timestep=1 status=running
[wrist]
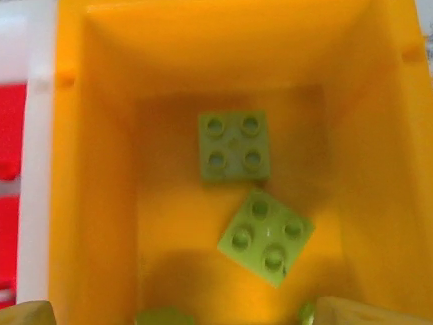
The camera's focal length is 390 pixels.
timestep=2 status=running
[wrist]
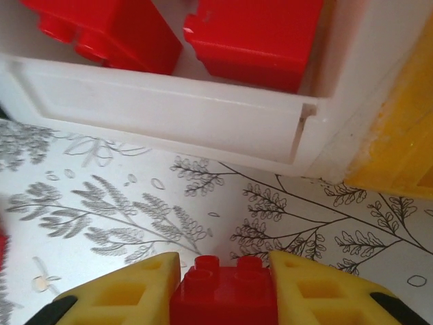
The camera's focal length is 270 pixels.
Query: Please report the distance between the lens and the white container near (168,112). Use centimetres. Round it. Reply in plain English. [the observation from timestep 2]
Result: Measured from the camera, the white container near (168,112) is 8 cm away.
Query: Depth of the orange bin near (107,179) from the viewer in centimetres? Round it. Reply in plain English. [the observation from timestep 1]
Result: The z-distance from the camera to the orange bin near (107,179) is 15 cm.
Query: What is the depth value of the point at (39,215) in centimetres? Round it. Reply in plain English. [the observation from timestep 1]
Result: Relative to the camera, the point at (39,215) sits at a depth of 12 cm.
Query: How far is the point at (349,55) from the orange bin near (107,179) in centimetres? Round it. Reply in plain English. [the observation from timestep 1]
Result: The real-world distance between the point at (349,55) and the orange bin near (107,179) is approximately 11 cm.
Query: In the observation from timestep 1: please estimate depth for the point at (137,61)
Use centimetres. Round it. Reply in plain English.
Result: Seen from the camera, the point at (137,61) lies at a depth of 17 cm.
